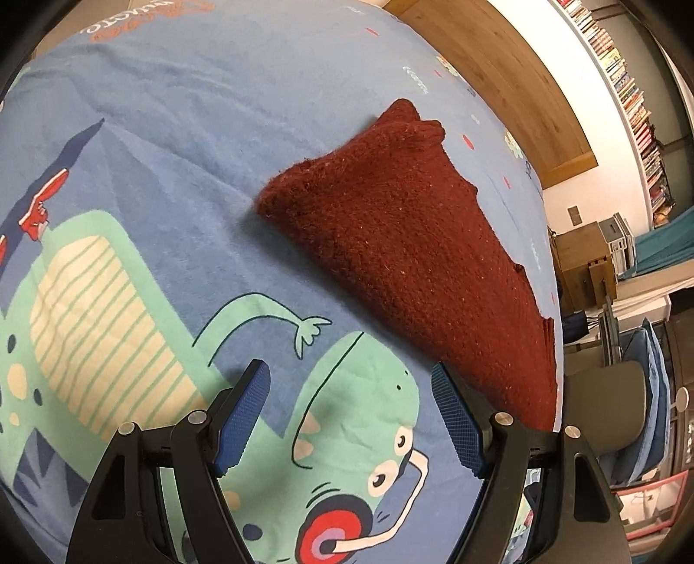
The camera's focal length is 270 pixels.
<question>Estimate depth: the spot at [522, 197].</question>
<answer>I'd estimate 30.1 inches.</answer>
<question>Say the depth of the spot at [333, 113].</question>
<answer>9.7 inches.</answer>
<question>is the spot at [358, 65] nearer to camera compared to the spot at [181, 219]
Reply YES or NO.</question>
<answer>NO</answer>
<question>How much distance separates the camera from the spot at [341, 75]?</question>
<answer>It's about 11.3 inches away.</answer>
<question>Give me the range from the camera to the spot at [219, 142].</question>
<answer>It's roughly 6.1 inches from the lens.</answer>
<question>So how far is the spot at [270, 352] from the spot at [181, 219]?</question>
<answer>Just about 3.7 inches.</answer>
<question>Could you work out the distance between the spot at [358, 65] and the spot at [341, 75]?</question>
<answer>Around 3.8 inches, point to point.</answer>
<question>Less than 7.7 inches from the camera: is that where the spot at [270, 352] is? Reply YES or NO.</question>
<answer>YES</answer>
